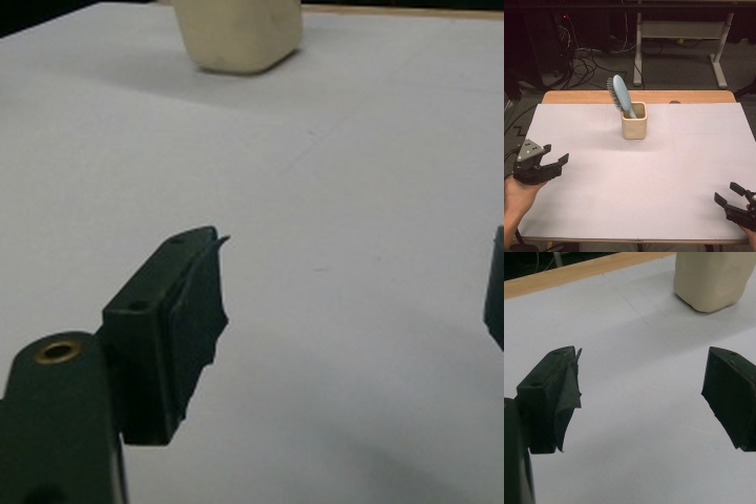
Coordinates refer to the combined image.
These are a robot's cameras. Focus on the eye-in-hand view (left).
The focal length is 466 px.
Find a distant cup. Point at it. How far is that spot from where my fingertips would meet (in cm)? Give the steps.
Where the fingertips would meet: at (354, 274), depth ≈ 11.2 cm
Distant cup: at (235, 29), depth ≈ 33.4 cm
Ahead = object depth - fingertip depth = 33.4 - 11.2 = 22.2 cm
Right of the fingertips ≈ -6.8 cm
Down from the fingertips ≈ -16.5 cm
Total distance = sqrt(ahead^2 + right^2 + down^2) = sqrt(22.2^2 + (-6.8)^2 + (-16.5)^2) = 28.5 cm
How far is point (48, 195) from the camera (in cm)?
25.9
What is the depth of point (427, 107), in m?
0.289
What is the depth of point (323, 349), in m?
0.160
